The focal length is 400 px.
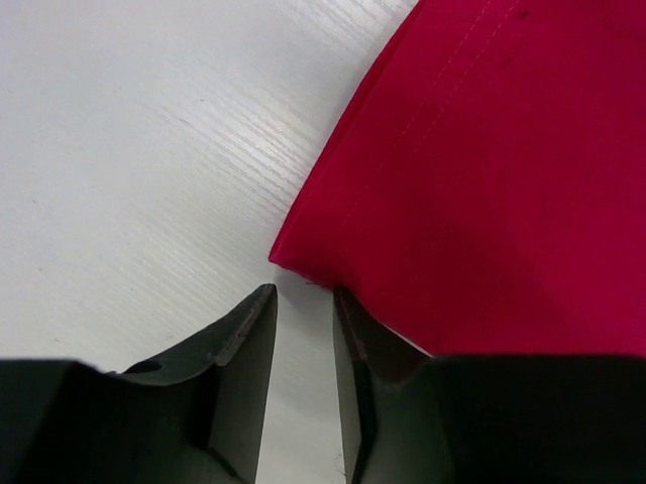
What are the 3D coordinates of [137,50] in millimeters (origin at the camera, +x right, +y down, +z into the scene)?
(-60, -65, 129)

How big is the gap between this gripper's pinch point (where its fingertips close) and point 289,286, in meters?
0.009

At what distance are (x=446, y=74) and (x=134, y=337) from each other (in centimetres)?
16.6

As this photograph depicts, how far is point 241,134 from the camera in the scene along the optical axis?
5.31 inches

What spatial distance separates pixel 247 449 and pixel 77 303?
0.129 metres

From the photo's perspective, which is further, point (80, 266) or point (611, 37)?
point (80, 266)

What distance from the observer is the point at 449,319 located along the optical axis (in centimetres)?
15.0

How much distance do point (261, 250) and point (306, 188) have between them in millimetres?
31

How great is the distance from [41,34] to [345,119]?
0.107 metres

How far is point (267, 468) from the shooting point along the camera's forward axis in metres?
0.202

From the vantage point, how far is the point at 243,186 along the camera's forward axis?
5.60 inches

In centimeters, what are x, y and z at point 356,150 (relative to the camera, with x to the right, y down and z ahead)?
(1.3, -3.2, 13.0)

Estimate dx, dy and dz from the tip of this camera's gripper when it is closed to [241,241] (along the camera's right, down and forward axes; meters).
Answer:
(-0.024, -0.020, 0.002)

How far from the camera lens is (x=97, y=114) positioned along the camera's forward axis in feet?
0.459

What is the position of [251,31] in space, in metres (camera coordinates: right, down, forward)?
(-0.021, -0.067, 0.121)

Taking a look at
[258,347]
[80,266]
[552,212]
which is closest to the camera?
[258,347]

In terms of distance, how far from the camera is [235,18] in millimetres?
120

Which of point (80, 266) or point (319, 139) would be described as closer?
point (319, 139)

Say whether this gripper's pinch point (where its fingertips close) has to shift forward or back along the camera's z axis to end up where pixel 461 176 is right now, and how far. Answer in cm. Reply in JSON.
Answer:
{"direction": "back", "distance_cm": 2.1}

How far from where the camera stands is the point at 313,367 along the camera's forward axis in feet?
0.559

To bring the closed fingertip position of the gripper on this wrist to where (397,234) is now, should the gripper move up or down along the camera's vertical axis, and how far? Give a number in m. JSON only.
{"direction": "up", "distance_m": 0.022}

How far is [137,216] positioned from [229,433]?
109 millimetres

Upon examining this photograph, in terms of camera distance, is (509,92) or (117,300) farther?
(117,300)

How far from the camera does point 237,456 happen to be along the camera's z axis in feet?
0.260

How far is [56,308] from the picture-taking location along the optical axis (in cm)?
18.1

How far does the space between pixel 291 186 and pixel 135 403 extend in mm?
106

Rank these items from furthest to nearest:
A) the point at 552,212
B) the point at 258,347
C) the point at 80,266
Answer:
the point at 80,266 → the point at 552,212 → the point at 258,347
